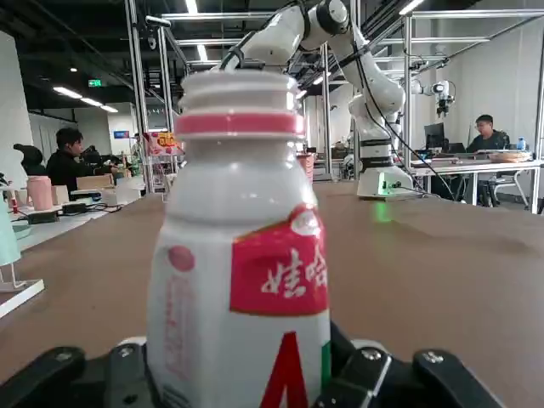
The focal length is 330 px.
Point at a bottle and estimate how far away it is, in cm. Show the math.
Pixel: (239, 329)
Edges: (159, 238), (323, 238)
Size in pixels = 323 - 159 = 164 px
True size: about 4.7 cm
Depth = focal length * true size / size in pixels = 330 * 4.7 / 164 = 9.5 cm
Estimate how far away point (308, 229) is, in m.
0.090
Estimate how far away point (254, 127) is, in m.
0.089
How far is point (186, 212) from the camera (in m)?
0.091
